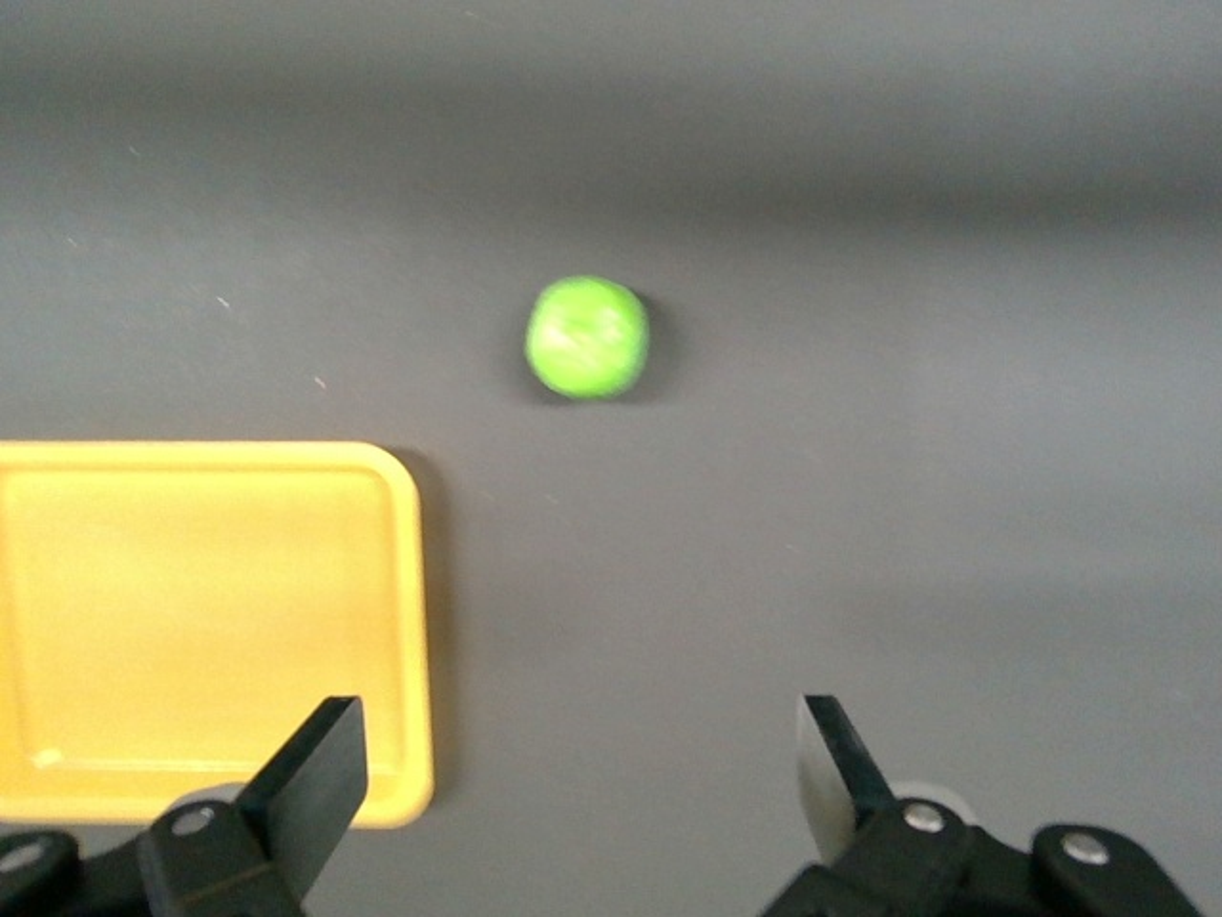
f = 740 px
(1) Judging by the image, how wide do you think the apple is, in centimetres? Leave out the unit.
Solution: 7.3
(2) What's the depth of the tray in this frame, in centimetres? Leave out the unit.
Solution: 51.4
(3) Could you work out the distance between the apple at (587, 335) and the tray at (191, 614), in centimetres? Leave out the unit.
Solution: 34.7
